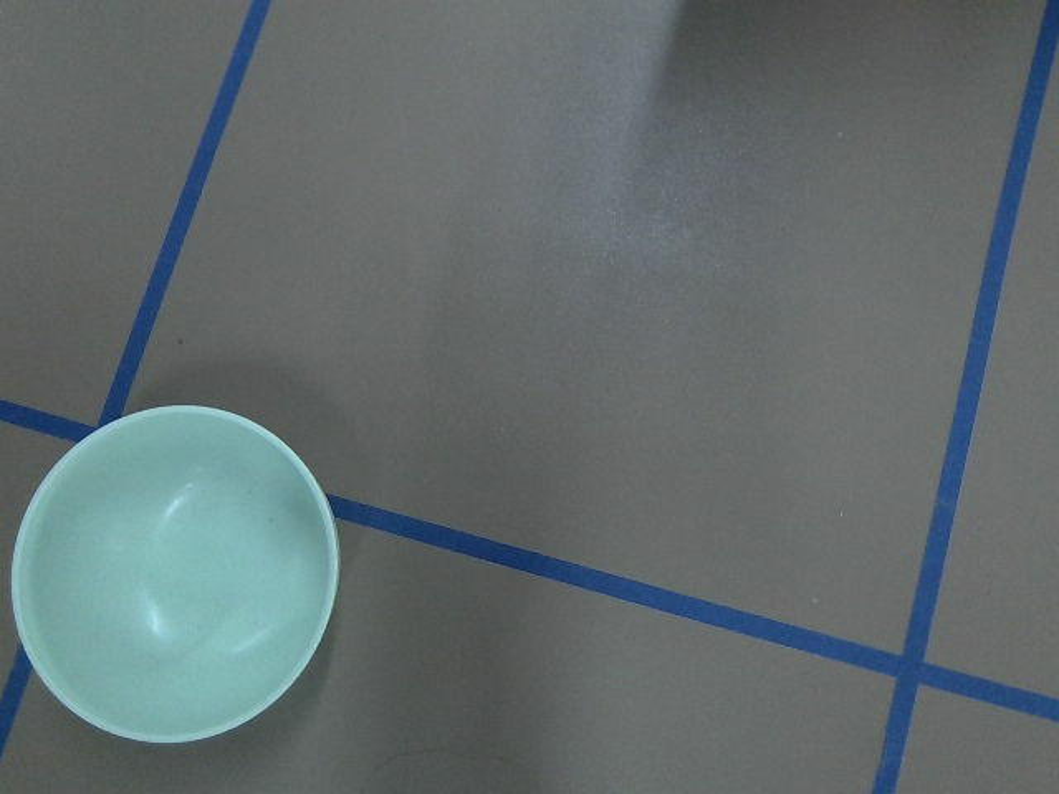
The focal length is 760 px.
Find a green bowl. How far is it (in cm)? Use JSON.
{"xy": [174, 571], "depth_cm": 35.5}
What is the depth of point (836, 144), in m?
0.385
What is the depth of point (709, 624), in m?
0.359
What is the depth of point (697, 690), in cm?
35.6
